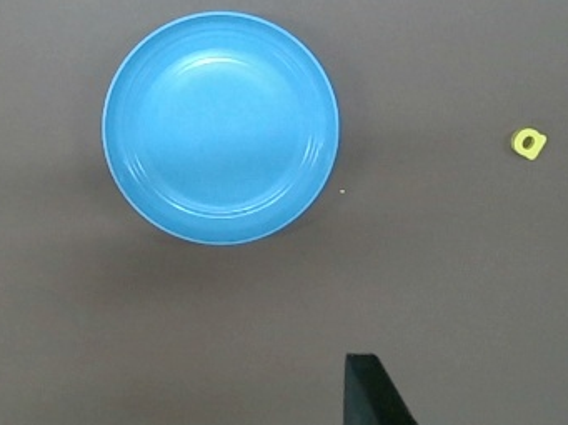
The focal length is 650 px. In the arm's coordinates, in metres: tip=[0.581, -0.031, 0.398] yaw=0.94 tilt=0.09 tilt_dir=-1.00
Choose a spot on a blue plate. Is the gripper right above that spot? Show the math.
Blue plate: at (219, 112)
Where the gripper would land: (199, 118)
Gap right in the picture ≈ 0.017 m
Gap up in the picture ≈ 0.005 m
Picture right, in the arm's axes = (cos(yaw), sin(yaw)) = (cos(0.94), sin(0.94)) = (0.590, 0.808)
Picture up, in the arm's axes = (-sin(yaw), cos(yaw)) = (-0.808, 0.590)
Move = gap right * picture right + gap up * picture up = 0.017 * (0.590, 0.808) + 0.005 * (-0.808, 0.590) = (0.006, 0.017) m
New position = tip + move = (0.581, -0.031) + (0.006, 0.017) = (0.587, -0.014) m
Distance to move = sqrt(0.006^2 + 0.017^2) = 0.018 m
Lined up (within 0.02 m)? 0.018 < 0.02, so yes
